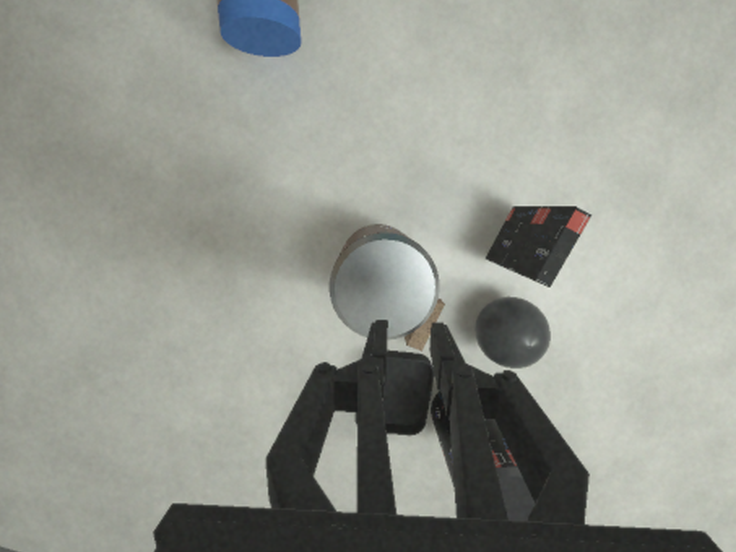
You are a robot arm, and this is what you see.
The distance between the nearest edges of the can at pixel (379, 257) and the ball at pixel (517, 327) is 7.0 cm.
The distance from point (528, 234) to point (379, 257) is 13.8 cm.
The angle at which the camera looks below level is 78 degrees.
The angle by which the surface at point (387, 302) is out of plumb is 90 degrees.
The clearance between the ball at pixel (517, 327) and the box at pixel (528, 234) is 2.6 cm.
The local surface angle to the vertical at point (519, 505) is 90 degrees.
